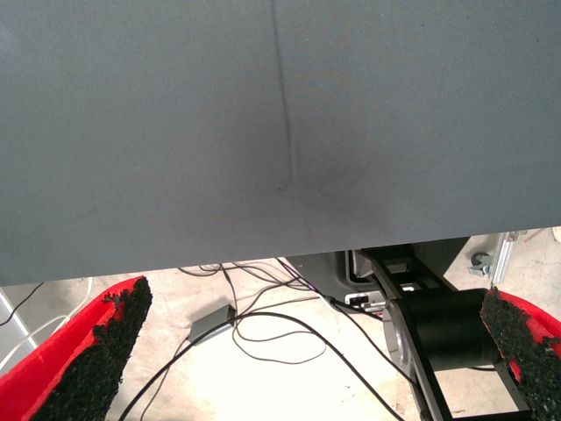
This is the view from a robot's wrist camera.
**How far into the scene is the surface at (28, 138), counting from the camera?**
From where the picture was taken, the surface at (28, 138) is about 9.7 in away.

**Range to the surface at (329, 296)?**
From where the picture was taken, the surface at (329, 296) is about 37.6 in away.

**please estimate depth for the surface at (140, 239)**
The distance between the lens and the surface at (140, 239) is 11.5 in.

**Work out how far the surface at (224, 122) is from the camera's viewpoint.**
The camera is separated from the surface at (224, 122) by 9.7 in.

